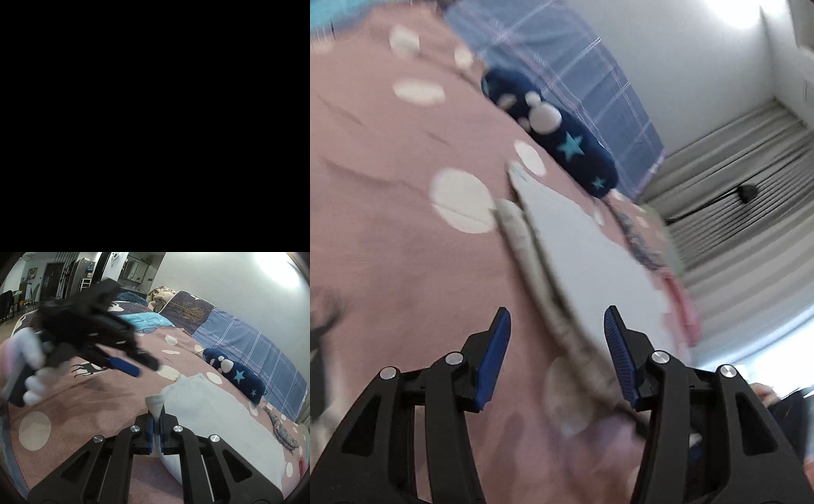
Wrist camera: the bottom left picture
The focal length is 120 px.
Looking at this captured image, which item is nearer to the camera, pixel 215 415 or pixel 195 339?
pixel 215 415

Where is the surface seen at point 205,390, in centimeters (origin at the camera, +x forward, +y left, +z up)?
(25.6, -11.5, -3.8)

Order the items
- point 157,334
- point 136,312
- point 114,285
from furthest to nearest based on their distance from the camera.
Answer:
point 136,312 → point 157,334 → point 114,285

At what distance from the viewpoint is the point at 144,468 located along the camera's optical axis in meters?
0.104

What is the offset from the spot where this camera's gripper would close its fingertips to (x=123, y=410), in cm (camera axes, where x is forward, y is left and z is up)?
(3.6, 4.7, -1.6)

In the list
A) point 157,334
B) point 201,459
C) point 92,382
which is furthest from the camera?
point 157,334

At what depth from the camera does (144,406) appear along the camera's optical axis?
0.601 feet

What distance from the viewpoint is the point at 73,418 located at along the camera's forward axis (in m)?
0.124

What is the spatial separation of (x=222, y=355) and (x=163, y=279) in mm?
1532

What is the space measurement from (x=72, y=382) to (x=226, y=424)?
302 mm

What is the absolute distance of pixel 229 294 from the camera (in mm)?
869

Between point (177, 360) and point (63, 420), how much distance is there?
348mm

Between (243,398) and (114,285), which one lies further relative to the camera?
(243,398)

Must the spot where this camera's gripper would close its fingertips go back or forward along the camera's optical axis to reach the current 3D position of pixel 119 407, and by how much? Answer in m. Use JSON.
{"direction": "forward", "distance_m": 0.038}

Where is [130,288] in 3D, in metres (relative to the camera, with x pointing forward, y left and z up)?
(2.707, 0.699, 2.442)

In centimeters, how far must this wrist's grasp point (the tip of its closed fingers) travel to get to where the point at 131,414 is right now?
5.3

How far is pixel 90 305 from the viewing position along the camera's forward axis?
0.258 ft

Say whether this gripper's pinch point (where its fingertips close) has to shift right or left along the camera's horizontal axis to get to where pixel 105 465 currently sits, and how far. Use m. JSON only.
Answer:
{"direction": "left", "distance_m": 0.033}

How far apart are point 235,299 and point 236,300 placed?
0.012m

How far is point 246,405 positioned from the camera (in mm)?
288

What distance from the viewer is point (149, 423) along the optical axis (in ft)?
0.281

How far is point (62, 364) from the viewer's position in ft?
0.314

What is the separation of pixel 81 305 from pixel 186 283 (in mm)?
1572

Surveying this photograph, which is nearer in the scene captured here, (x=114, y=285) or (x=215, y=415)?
(x=114, y=285)

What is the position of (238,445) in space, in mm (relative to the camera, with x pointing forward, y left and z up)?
(156, -159, -135)

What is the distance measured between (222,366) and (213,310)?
33.97 inches

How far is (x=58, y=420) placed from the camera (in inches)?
4.34
